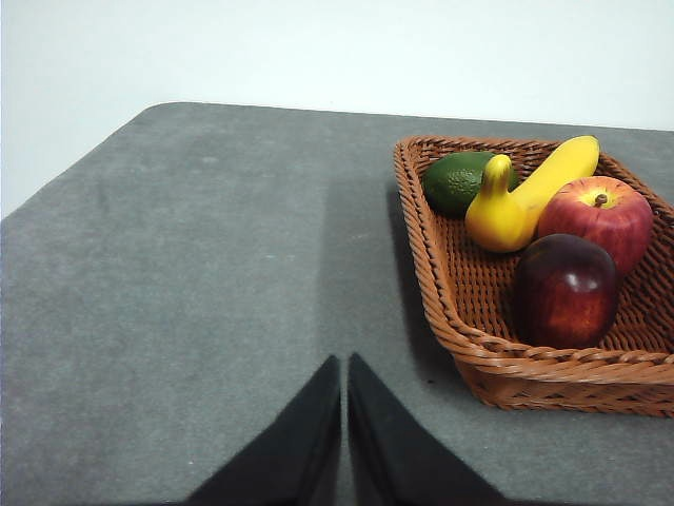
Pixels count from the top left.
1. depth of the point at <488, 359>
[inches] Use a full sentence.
From the lens, the point at <488, 359> is about 8.5 inches away.
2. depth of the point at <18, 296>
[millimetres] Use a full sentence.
The camera is separated from the point at <18, 296> by 317 millimetres.
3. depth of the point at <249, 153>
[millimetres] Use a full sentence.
Measured from the camera, the point at <249, 153> is 550 millimetres away.
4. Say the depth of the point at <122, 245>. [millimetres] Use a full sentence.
The estimated depth of the point at <122, 245> from the camera is 376 millimetres.
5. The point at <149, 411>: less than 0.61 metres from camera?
Yes
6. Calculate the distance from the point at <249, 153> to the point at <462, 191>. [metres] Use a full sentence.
Between the point at <249, 153> and the point at <462, 191>, the distance is 0.265 metres.
